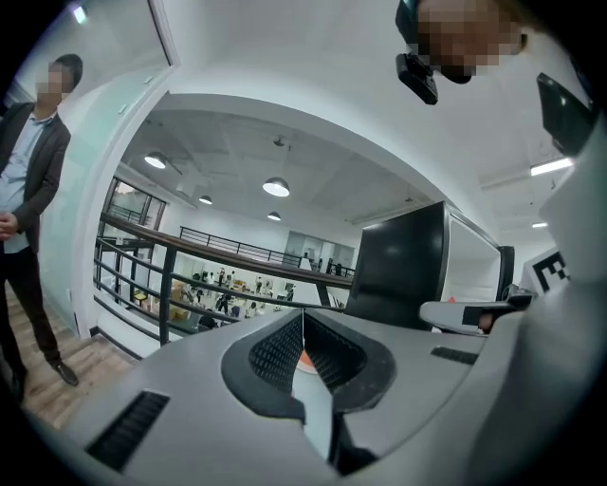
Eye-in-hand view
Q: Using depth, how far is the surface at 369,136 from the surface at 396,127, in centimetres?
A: 55.8 centimetres.
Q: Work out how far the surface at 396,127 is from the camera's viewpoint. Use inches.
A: 44.2 inches.
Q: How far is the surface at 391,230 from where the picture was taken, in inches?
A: 13.9 inches.
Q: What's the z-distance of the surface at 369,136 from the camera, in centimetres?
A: 98.7 centimetres.
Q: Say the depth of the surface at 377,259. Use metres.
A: 0.393 metres.
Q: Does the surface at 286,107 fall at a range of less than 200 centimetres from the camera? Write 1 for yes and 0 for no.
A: 1
